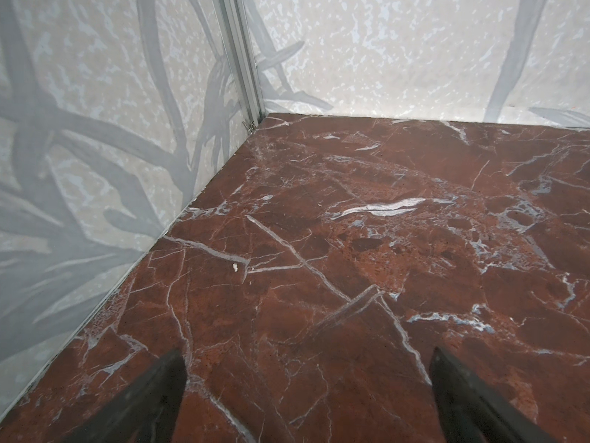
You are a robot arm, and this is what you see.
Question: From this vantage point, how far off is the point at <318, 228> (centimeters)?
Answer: I'd estimate 24.7 cm.

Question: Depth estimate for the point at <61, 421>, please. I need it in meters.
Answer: Maybe 0.169 m.

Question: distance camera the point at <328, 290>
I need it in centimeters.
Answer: About 20.2 cm from the camera.

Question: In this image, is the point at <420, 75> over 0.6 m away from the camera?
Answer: no

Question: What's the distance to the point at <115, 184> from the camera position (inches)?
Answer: It's about 11.1 in away.

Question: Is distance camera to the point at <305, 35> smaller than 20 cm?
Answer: no

